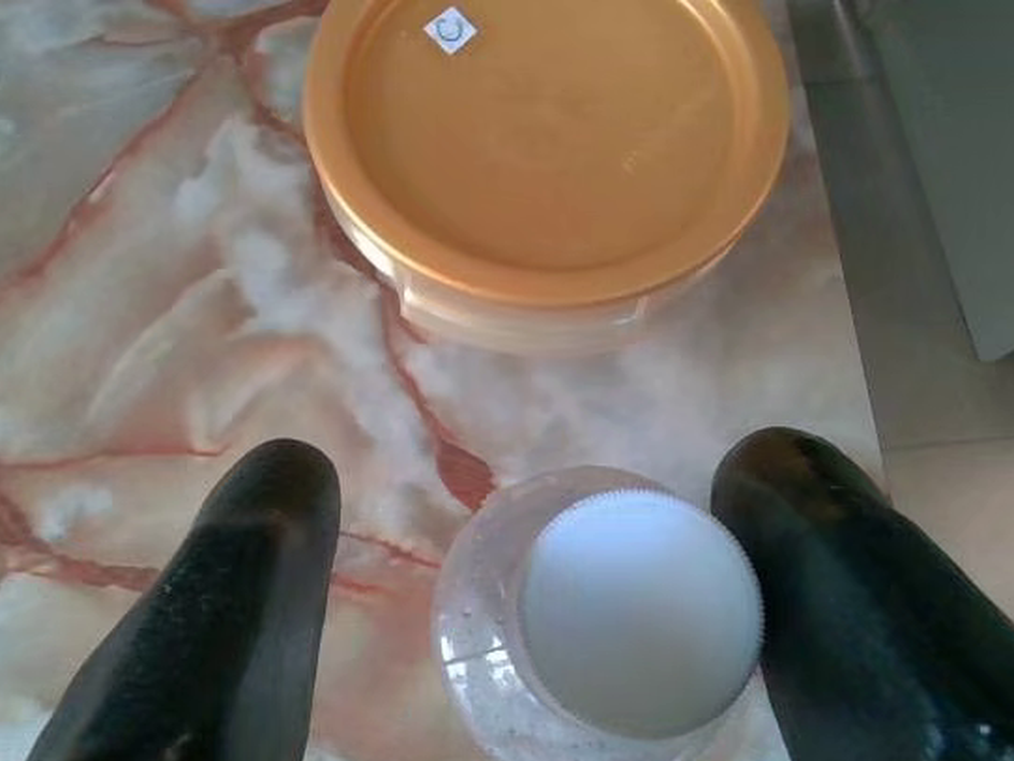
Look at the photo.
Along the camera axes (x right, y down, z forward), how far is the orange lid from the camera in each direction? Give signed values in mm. [17, -78, 204]
